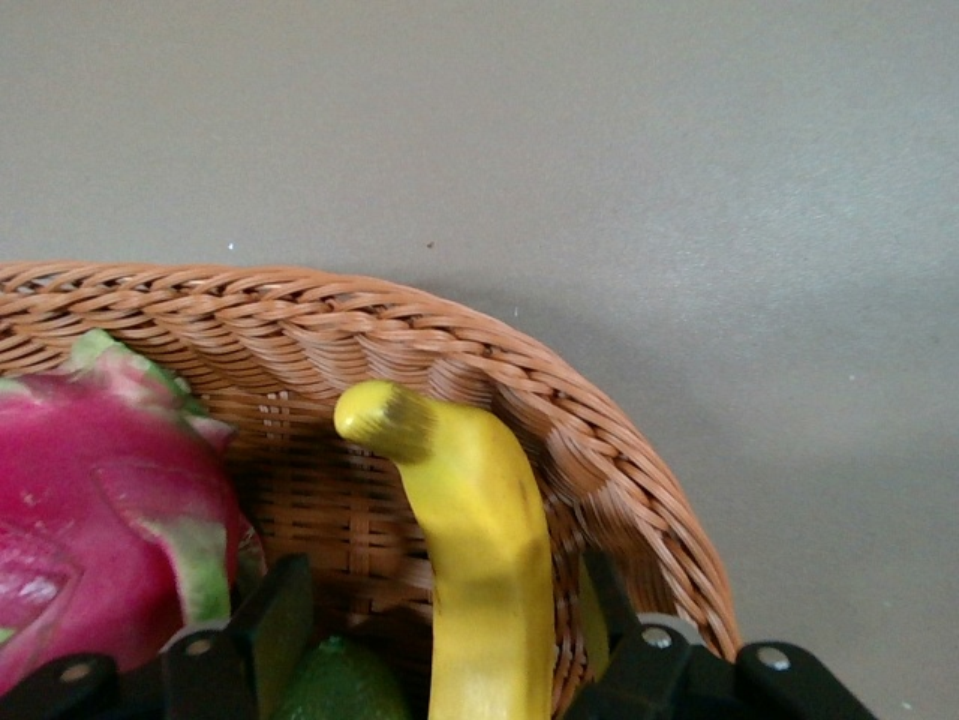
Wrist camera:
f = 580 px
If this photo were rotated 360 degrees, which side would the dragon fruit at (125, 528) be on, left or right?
Left

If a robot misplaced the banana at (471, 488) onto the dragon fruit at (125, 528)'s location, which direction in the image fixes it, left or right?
Right

